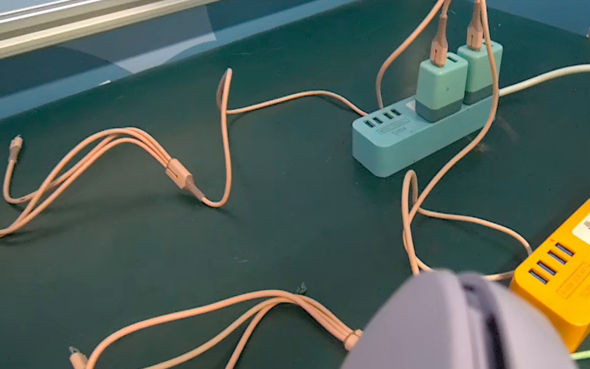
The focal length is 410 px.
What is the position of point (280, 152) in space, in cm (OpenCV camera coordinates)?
(-0.9, -2.6, 38.6)

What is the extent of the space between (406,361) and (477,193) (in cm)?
28.0

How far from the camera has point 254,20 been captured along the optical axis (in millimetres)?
576

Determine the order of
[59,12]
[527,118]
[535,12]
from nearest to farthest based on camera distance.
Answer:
[527,118] → [59,12] → [535,12]

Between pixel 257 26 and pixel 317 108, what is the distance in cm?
20.7

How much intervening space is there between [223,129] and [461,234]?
0.768 ft

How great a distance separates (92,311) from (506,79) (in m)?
0.440

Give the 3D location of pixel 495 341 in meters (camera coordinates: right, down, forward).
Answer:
(0.036, 0.026, 0.068)

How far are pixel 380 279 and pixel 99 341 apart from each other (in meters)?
0.172

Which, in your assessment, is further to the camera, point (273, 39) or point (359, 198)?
point (273, 39)

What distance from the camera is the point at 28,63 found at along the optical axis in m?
0.473

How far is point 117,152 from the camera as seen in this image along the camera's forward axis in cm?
41.1

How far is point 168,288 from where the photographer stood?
0.966 ft

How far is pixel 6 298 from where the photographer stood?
0.308 meters

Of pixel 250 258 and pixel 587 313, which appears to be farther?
pixel 250 258

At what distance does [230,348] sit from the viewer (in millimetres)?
256

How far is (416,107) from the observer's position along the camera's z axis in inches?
13.95

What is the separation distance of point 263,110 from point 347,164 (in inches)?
4.79

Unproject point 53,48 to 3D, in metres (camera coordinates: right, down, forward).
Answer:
(-0.232, -0.127, 0.477)

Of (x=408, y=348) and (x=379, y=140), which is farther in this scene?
(x=379, y=140)

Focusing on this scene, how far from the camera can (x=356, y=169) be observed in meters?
0.359

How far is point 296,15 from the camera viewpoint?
1.989 ft

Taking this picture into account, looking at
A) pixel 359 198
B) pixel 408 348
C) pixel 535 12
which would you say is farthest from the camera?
pixel 535 12
